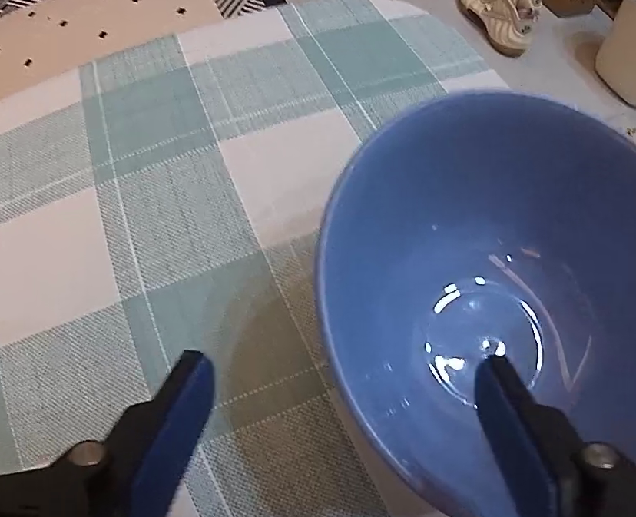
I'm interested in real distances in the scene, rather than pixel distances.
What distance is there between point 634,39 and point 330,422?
4.545 feet

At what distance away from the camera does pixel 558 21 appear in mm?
1341

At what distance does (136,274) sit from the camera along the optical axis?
0.853 feet

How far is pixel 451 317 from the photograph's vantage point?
0.768ft

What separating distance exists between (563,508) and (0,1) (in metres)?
2.018

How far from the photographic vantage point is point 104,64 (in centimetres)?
33.2

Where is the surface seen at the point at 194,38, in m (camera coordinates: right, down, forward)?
(-0.105, -0.181, 0.351)

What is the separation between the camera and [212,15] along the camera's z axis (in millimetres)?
1235

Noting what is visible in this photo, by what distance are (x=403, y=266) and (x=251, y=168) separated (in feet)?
0.425

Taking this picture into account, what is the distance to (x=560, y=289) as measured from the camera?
0.234m

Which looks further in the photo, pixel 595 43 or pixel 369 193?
pixel 595 43

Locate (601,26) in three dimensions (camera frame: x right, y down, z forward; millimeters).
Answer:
(1053, -864, 1373)

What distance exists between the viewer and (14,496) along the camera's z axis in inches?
2.44

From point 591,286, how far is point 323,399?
157 millimetres

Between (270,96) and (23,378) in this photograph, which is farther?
(270,96)

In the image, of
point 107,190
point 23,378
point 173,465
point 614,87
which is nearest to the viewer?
point 173,465

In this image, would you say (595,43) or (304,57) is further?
(595,43)

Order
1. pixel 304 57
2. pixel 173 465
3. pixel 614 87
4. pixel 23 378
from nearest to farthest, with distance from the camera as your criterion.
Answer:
pixel 173 465 < pixel 23 378 < pixel 304 57 < pixel 614 87

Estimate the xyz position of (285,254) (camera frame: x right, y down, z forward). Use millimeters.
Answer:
(-19, -2, 272)

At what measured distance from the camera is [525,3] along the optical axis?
113.9 centimetres

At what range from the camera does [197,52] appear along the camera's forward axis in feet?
1.122

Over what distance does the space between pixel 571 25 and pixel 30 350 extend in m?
1.766

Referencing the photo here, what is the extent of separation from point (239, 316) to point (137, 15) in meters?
1.356
